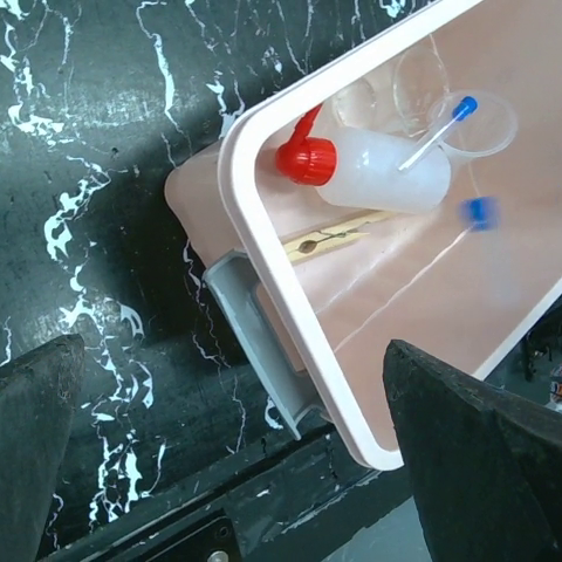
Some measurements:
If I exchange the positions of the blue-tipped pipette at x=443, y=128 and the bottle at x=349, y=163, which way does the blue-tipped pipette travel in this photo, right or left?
left
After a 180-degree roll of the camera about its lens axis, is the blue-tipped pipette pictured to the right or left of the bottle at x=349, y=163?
left
